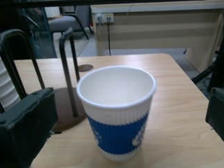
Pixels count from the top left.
**Question:** the cup near (117,112) further than 52 millimetres from cam
**Answer:** yep

**Question:** what depth is the point at (97,26) at
Report lengths in millimetres. Answer in a sentence.
**Answer:** The camera sees the point at (97,26) at a depth of 1449 millimetres.

**Question:** Please report the distance between the lens and the point at (180,128). Report lengths in millimetres. Answer in a sentence.
**Answer:** Seen from the camera, the point at (180,128) lies at a depth of 213 millimetres.

**Question:** Which of the point at (206,133) and the point at (171,80) is at the front, depth-wise? Answer in a sentence.
**Answer:** Of the point at (206,133) and the point at (171,80), nearest the camera position is the point at (206,133).

**Question:** Can you tell how far the point at (110,7) is from the camera (millimetres)? Answer in a sentence.
**Answer:** Measured from the camera, the point at (110,7) is 1357 millimetres away.

**Question:** Compute the depth of the point at (48,143) in camera coordinates. Report lengths in millimetres. Answer in a sentence.
**Answer:** The distance from the camera to the point at (48,143) is 207 millimetres.

**Question:** Does the point at (5,108) fall at a range of less than 100 millimetres from the camera?
**Answer:** nope

**Question:** Distance from the cup near (117,112) to the point at (110,7) (millimetres)? Answer in a sentence.
**Answer:** Going straight from the point at (110,7) to the cup near (117,112) covers 1421 millimetres.

